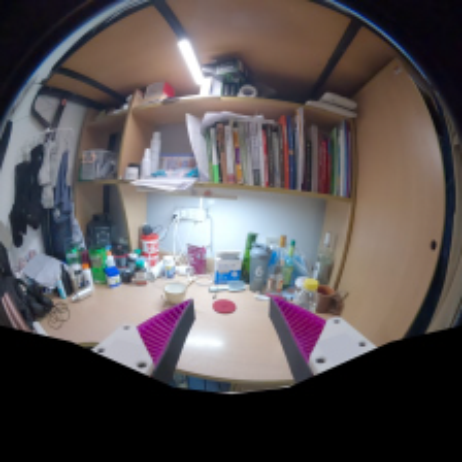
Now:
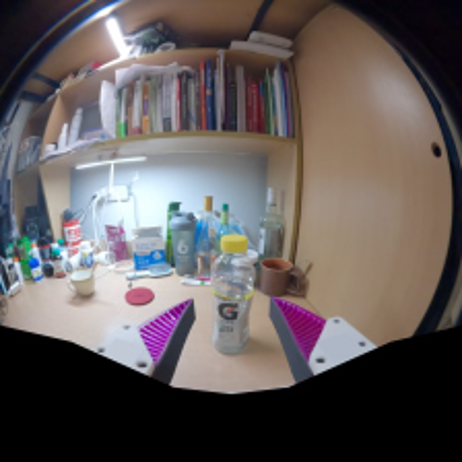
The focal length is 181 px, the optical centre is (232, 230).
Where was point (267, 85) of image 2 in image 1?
[333, 144]
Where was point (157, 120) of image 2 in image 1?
[248, 170]
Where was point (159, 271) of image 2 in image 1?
[235, 286]
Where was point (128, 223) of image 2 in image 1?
[205, 242]
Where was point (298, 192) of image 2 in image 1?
[347, 240]
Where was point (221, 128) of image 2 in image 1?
[301, 189]
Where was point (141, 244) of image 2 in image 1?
[223, 265]
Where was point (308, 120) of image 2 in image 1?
[362, 185]
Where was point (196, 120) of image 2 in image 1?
[281, 176]
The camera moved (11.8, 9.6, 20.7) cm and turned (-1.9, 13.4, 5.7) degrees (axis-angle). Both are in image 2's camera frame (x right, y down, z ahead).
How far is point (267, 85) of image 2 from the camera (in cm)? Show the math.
Match in image 1: (333, 144)
Lens distortion: too large to triangulate
Depth ≈ 48.2 cm
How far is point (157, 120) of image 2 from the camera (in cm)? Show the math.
Match in image 1: (248, 170)
Lens distortion: too large to triangulate
Depth ≈ 45.6 cm
